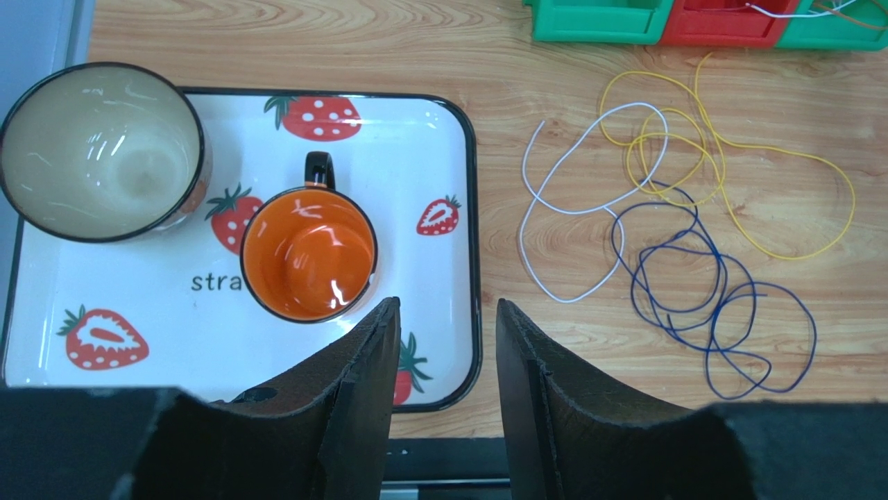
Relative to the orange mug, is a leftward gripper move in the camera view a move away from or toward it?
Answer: toward
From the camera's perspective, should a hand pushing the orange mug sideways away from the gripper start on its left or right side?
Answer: right
